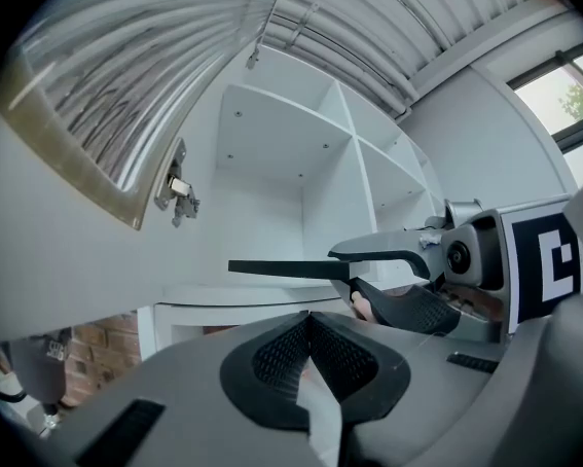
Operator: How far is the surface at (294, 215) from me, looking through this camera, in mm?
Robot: 469 mm
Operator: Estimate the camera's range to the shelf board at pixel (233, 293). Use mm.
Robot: 132 mm
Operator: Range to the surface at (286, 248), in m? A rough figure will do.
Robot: 0.43 m
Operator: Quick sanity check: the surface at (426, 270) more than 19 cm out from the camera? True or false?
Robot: False
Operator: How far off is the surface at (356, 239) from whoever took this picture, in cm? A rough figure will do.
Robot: 13 cm
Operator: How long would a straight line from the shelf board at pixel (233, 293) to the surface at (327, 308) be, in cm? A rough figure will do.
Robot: 10 cm
